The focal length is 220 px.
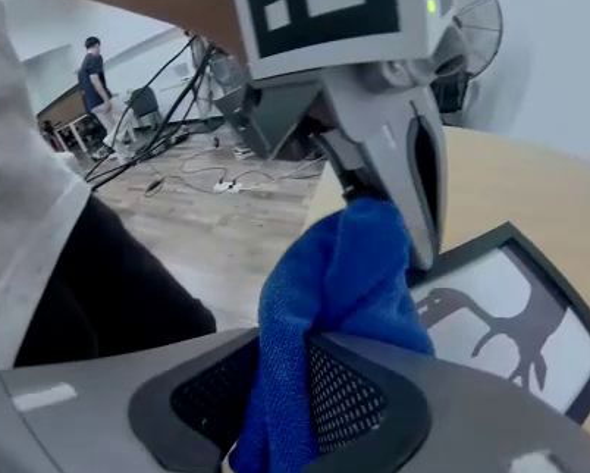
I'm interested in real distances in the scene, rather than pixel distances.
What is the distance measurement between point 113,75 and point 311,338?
14.950 feet

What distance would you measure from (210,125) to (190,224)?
1816 millimetres

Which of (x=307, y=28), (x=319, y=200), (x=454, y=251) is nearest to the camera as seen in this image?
(x=307, y=28)

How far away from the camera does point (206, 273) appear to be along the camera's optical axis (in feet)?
3.953

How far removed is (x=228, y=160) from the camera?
6.778ft

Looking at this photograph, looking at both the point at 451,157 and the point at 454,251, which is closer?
the point at 454,251

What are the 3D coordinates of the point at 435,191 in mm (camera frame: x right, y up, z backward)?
(86, 26, -121)

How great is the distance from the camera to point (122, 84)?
2.515 m

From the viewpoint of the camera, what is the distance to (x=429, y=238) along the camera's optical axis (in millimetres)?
120

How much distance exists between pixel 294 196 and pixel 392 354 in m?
1.553

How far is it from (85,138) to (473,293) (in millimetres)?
4384

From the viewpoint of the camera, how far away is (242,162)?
201.1 cm

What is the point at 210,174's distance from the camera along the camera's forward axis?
1.936 meters

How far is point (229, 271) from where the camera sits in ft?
3.967

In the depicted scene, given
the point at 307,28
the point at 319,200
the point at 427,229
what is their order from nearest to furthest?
the point at 307,28 → the point at 427,229 → the point at 319,200

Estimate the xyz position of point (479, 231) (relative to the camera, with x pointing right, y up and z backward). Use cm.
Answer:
(17.5, 0.3, -17.7)

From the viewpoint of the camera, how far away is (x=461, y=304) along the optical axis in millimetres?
127

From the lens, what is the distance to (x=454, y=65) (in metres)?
0.075

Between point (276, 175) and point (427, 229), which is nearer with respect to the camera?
point (427, 229)

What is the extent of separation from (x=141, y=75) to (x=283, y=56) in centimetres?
405.1

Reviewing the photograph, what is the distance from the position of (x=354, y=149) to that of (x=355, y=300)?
72 millimetres

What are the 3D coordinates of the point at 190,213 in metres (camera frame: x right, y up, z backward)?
(-0.797, 0.168, -1.577)

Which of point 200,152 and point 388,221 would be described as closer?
point 388,221
